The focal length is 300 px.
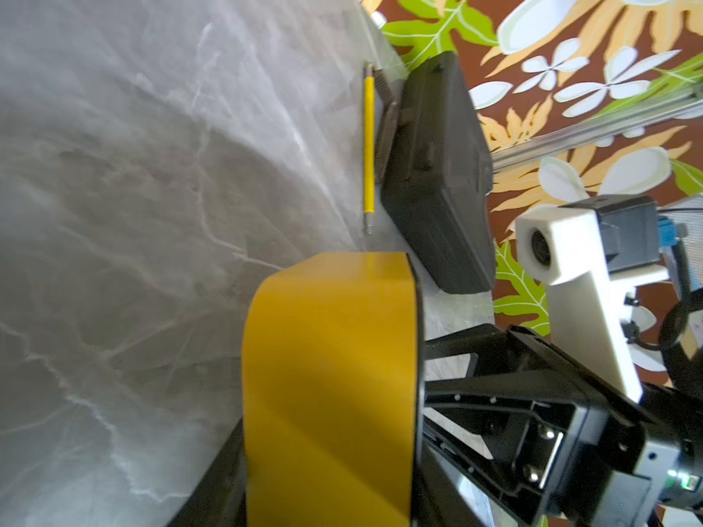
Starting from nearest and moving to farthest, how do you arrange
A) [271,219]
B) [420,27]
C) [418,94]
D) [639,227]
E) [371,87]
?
[639,227]
[271,219]
[371,87]
[418,94]
[420,27]

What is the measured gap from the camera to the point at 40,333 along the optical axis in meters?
0.091

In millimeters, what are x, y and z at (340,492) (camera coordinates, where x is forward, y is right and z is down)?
(69, -3, 50)

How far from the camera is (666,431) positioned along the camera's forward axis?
0.419 ft

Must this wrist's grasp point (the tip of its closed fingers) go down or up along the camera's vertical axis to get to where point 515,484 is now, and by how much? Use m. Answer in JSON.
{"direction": "down", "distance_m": 0.045}

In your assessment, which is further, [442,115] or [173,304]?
[442,115]

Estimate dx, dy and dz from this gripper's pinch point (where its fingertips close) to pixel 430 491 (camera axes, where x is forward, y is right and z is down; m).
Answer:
(-0.026, 0.027, -0.002)

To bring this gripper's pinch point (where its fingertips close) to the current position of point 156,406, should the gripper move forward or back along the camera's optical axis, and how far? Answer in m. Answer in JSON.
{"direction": "forward", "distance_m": 0.022}

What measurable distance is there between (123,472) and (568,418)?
181mm

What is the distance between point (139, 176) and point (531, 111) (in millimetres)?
690

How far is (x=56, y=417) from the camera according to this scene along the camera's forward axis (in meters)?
0.092

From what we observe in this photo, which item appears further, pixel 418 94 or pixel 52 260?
pixel 418 94

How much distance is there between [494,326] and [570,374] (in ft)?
0.169

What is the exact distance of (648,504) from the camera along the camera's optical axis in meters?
0.130

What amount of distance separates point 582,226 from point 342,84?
0.735 ft

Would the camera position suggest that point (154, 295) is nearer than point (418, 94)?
Yes

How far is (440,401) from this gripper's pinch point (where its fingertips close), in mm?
77

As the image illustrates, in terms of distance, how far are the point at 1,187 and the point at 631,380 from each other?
0.260 metres

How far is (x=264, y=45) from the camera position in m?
0.198

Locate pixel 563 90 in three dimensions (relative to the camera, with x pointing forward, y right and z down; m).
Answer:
(0.554, 0.368, -0.284)

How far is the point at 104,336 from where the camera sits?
10.5cm

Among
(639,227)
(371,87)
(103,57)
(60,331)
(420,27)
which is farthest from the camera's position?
(420,27)

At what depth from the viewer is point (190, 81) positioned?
0.148 meters

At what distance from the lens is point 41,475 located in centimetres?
8.7

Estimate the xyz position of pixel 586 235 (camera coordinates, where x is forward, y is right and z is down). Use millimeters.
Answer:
(144, 104, -12)

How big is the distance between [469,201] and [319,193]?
0.612 ft

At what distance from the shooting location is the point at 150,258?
0.122m
